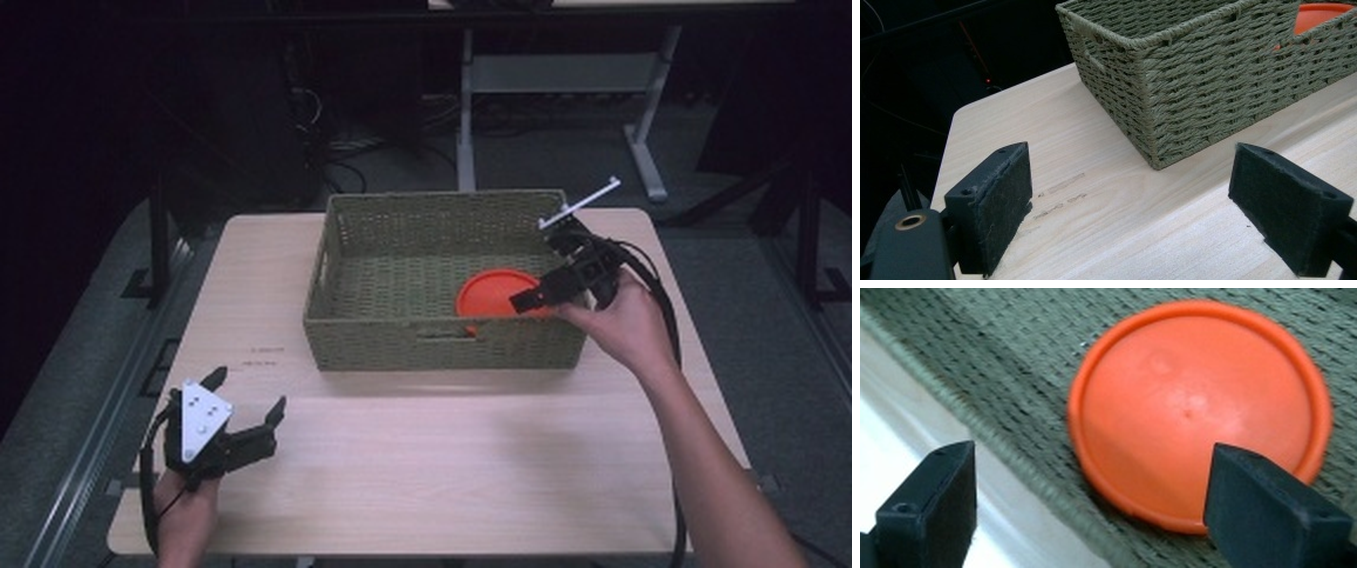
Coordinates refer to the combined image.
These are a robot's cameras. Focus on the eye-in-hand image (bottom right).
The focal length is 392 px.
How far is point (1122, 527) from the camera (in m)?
0.24
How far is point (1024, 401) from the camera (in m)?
0.28
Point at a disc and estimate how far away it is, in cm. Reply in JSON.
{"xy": [1198, 406], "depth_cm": 23.7}
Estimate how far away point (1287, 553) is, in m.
0.07
